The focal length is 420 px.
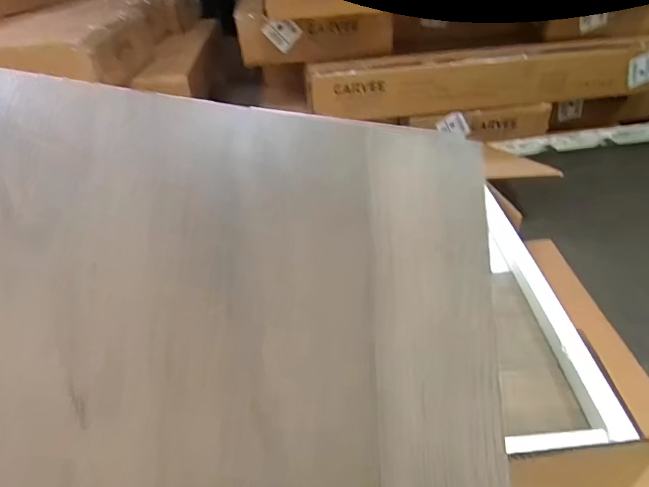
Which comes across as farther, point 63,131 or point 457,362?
point 457,362

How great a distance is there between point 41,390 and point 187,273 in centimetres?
6.5

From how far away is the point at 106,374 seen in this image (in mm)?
164

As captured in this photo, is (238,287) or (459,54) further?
(459,54)

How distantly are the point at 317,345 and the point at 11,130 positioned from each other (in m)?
0.151

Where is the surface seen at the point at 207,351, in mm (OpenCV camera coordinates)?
(-50, 46, 183)

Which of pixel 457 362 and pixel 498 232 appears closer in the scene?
pixel 457 362

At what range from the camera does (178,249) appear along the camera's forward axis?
0.599 ft

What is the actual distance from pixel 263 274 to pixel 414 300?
84 millimetres

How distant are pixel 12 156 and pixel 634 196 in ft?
4.319

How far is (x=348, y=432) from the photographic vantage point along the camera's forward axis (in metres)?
0.202

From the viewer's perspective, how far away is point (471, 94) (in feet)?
5.118

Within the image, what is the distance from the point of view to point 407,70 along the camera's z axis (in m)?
1.463

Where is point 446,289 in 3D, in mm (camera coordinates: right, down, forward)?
(70, 26, 232)

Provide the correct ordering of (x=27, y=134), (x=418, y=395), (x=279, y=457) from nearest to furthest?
(x=27, y=134) < (x=279, y=457) < (x=418, y=395)

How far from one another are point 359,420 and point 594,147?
1.469m

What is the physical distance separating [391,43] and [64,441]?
1677 millimetres

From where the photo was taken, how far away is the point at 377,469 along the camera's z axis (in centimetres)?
20.5

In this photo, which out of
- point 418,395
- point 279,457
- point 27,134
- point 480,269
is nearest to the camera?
point 27,134

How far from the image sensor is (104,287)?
6.63 inches

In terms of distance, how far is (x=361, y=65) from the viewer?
1455 millimetres

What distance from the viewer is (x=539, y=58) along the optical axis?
4.940ft

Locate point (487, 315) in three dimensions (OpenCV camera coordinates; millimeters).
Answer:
(97, 43, 242)
